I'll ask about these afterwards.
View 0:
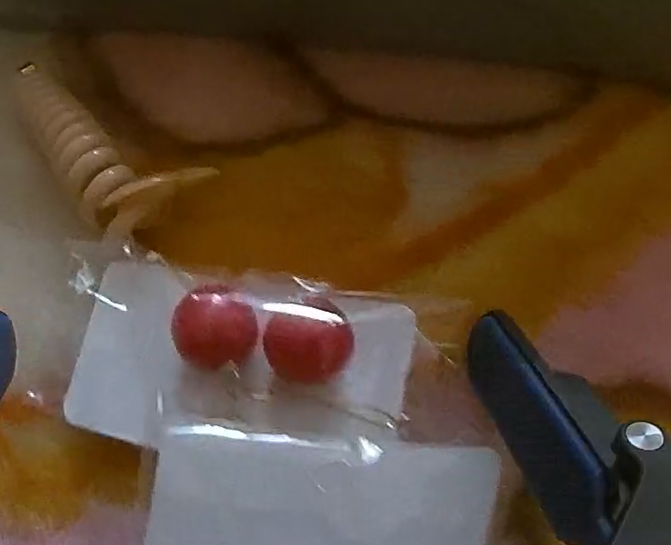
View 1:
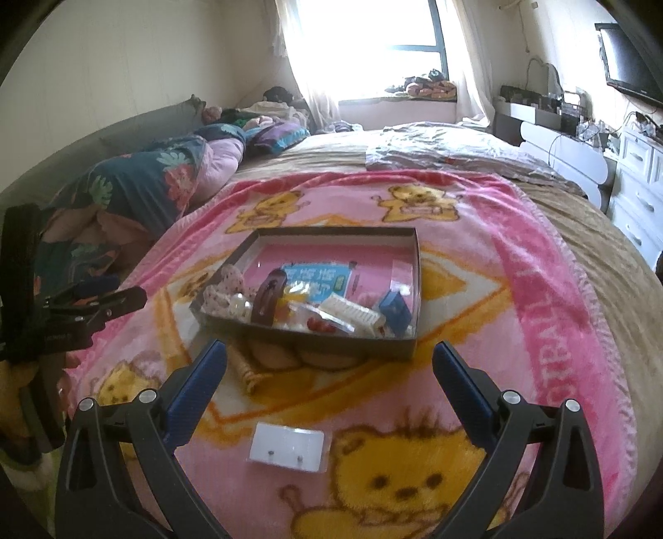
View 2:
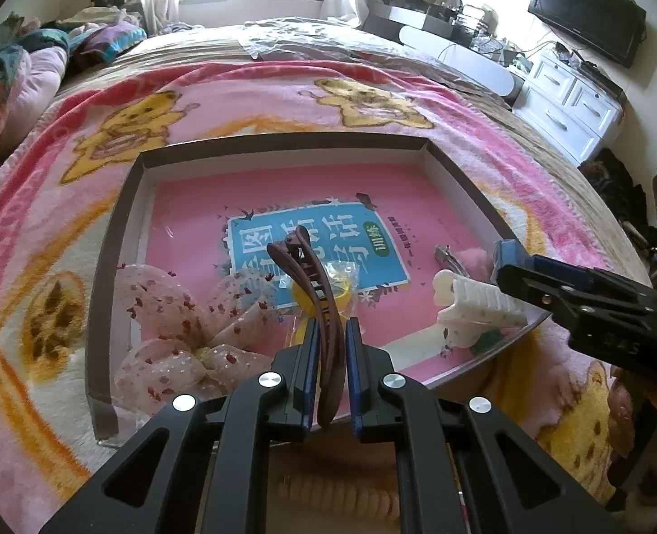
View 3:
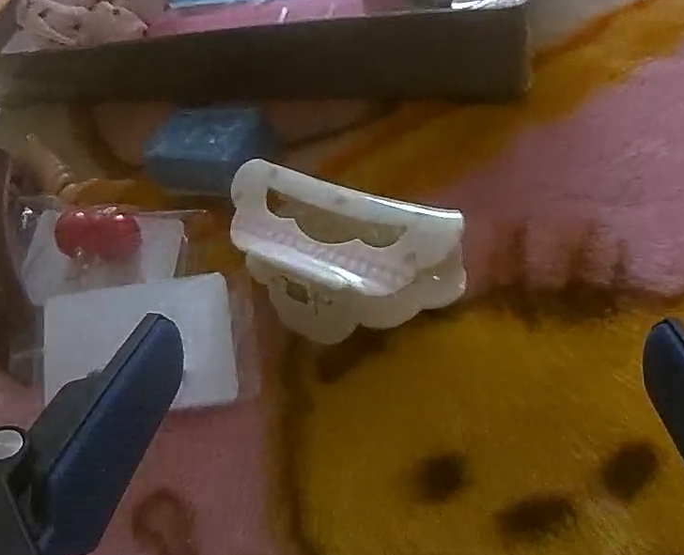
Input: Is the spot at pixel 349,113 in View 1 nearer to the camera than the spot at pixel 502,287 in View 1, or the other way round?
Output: That would be the spot at pixel 502,287 in View 1.
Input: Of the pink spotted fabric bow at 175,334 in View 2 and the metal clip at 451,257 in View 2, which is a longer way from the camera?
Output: Looks like the metal clip.
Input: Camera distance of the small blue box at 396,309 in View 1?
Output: Roughly 10.5 inches.
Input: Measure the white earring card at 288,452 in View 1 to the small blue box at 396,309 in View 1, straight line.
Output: Around 7.2 inches.
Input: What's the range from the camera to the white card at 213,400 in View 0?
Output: Its depth is about 4.2 inches.
